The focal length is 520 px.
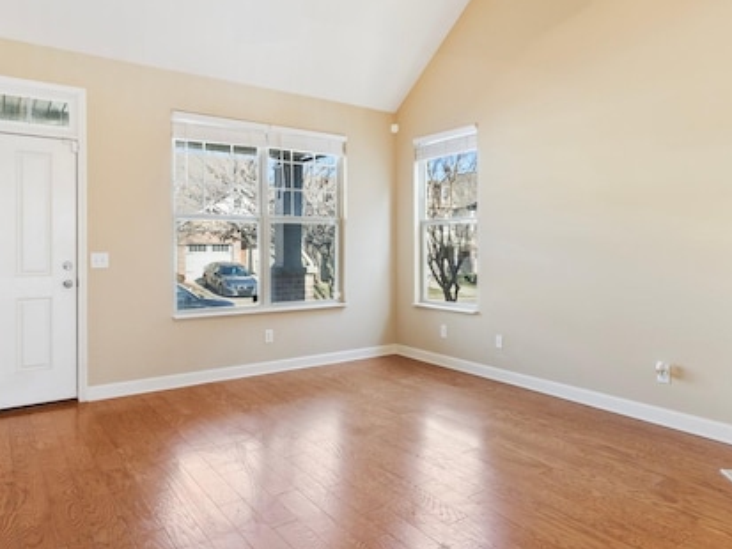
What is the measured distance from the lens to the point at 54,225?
3969mm

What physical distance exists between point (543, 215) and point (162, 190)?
126 inches

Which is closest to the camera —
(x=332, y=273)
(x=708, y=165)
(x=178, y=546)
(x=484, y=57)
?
(x=178, y=546)

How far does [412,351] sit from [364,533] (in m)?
3.60

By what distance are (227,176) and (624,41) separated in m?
3.40

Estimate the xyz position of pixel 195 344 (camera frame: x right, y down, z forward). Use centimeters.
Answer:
(-151, 63, 462)

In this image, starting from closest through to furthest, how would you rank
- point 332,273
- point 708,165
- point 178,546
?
1. point 178,546
2. point 708,165
3. point 332,273

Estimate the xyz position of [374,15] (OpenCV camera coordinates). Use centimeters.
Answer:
(8, -231, 466)

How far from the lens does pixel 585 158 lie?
393cm

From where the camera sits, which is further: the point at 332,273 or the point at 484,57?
the point at 332,273

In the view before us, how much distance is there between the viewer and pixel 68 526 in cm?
222

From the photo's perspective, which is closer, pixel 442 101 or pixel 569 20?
pixel 569 20

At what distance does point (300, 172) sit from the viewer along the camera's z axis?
5.31 meters

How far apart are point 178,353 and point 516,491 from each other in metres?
3.13

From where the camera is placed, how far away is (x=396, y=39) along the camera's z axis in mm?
4968

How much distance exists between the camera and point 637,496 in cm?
248

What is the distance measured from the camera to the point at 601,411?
3789 millimetres

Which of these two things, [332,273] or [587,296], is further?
[332,273]

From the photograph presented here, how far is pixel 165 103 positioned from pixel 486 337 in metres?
3.49

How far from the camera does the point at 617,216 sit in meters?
3.73

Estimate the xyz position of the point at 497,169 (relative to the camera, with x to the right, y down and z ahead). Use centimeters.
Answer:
(117, -94, 465)

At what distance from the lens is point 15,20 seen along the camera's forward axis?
12.1 ft

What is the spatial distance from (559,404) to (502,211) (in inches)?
67.4
